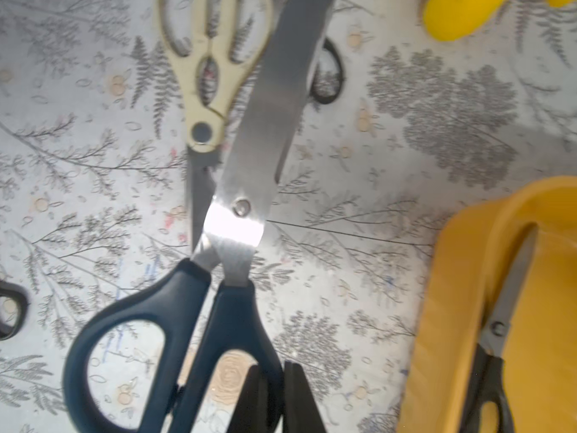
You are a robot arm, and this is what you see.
Input: What is the distance between the camera and the cream shears located at column 210, row 50?
Output: 199 millimeters
Input: Work out how far pixel column 147, row 236 is from the camera's viewpoint.
Output: 200 millimeters
Input: I want the depth gap: how far behind the storage box located at column 445, row 315 is the table located at column 356, row 245?
Output: 36 millimeters
Input: I want the depth gap: how far behind pixel column 141, row 378 is pixel column 563, row 166?
Output: 37 millimeters
Input: What's the camera depth reading for pixel column 373, row 72?
Output: 220 millimeters
Input: camera to pixel column 151, row 342 distance pls
Output: 199 millimeters
